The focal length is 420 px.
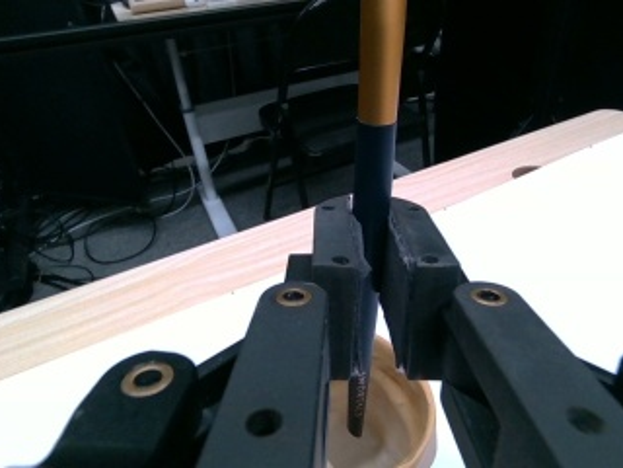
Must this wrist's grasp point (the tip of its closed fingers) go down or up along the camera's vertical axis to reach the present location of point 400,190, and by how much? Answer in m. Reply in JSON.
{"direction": "up", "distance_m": 0.048}

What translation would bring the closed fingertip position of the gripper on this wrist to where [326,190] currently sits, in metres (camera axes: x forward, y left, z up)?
(1.622, -0.046, 0.181)

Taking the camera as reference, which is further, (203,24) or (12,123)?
(12,123)

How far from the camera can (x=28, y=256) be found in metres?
1.445

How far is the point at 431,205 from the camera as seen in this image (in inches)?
16.29

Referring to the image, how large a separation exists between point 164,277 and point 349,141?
2.752ft

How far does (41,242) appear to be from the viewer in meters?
1.584

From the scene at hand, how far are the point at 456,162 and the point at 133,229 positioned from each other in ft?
4.740

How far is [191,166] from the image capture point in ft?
6.301

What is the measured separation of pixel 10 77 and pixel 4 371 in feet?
4.821

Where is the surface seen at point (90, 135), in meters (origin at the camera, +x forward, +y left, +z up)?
(1.529, 0.772, 0.345)

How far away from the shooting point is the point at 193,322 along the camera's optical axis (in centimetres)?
29.5

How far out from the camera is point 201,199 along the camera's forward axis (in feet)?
5.668

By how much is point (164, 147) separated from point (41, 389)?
5.550 ft

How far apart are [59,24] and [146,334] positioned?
130.7 cm

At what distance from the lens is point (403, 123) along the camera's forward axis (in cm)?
116.3

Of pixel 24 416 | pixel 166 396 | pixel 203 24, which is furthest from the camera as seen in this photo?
pixel 203 24

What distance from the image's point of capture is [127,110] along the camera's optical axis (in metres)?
1.684

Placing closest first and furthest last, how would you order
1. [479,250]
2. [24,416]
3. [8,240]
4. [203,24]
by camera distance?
1. [24,416]
2. [479,250]
3. [203,24]
4. [8,240]

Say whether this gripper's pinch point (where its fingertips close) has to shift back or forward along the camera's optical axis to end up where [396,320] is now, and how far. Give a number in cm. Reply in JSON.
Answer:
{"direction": "back", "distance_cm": 2.3}

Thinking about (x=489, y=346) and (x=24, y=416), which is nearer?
(x=489, y=346)

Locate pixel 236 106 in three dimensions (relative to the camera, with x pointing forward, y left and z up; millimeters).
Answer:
(1554, 269, 463)

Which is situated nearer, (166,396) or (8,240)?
(166,396)

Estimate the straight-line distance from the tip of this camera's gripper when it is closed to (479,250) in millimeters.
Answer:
242

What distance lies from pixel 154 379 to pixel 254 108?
161.1 centimetres

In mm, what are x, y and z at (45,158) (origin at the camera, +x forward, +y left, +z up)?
(1568, 948, 269)

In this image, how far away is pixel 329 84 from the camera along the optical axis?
1.598 m
